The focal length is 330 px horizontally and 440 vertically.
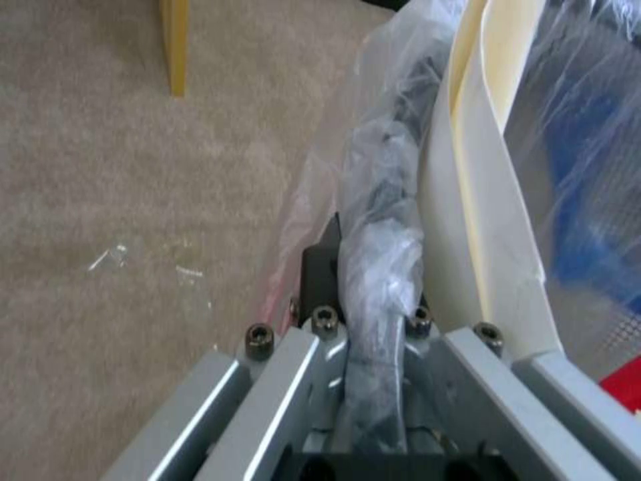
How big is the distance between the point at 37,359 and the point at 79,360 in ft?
0.145

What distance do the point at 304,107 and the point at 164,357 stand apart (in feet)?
1.810

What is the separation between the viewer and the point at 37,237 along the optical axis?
47.1 centimetres

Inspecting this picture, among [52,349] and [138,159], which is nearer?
[52,349]

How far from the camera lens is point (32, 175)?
1.654ft

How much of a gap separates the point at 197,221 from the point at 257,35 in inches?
19.45

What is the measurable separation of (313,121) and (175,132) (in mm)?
324

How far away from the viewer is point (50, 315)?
0.436 m

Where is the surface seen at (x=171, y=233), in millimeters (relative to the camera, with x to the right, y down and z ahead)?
(-252, -8, 555)

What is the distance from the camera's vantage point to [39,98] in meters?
0.563

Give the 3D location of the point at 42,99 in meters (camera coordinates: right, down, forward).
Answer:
(-0.483, -0.182, 0.564)

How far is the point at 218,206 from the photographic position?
612 mm

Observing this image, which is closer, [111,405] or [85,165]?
[111,405]

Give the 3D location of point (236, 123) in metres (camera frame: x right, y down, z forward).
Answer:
(-0.183, -0.192, 0.719)

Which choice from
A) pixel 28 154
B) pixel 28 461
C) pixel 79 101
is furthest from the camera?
pixel 79 101

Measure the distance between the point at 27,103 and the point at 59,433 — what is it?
42.8 centimetres

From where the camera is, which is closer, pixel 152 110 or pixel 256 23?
pixel 152 110

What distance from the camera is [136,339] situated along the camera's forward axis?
1.511 ft

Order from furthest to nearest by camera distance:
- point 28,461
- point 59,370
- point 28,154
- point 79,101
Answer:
point 79,101
point 28,154
point 59,370
point 28,461

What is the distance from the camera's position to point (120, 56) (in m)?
0.670

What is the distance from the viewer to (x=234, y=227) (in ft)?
1.985

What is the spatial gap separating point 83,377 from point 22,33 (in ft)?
1.718

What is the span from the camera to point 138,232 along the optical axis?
0.532 m
